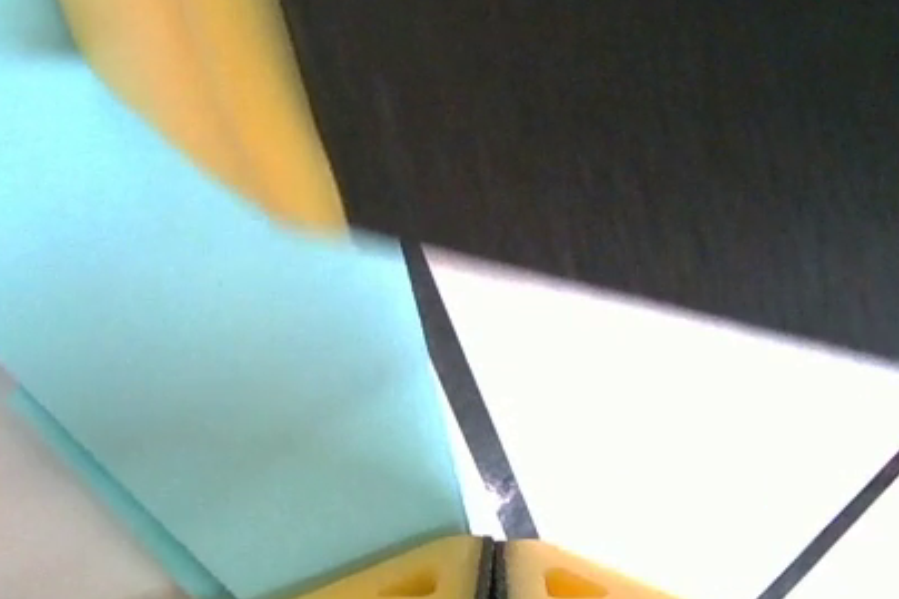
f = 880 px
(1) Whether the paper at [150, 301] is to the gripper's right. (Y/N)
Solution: N
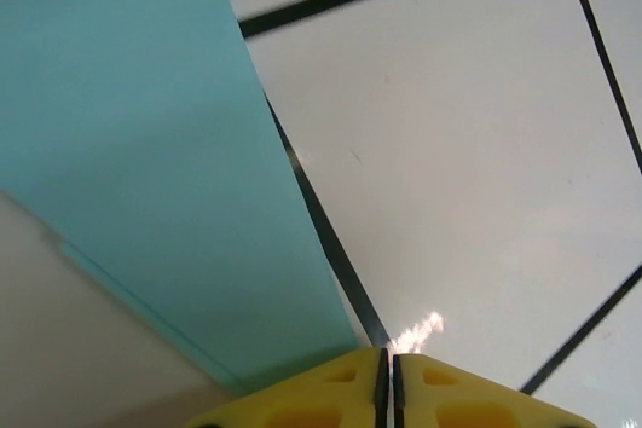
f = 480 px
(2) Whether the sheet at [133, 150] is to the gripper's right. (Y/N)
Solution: N
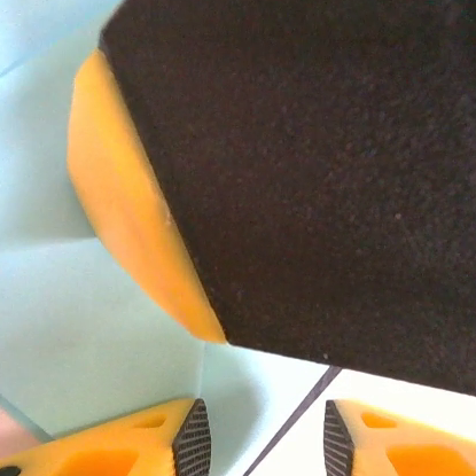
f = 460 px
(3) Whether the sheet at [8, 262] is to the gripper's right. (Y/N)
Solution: N
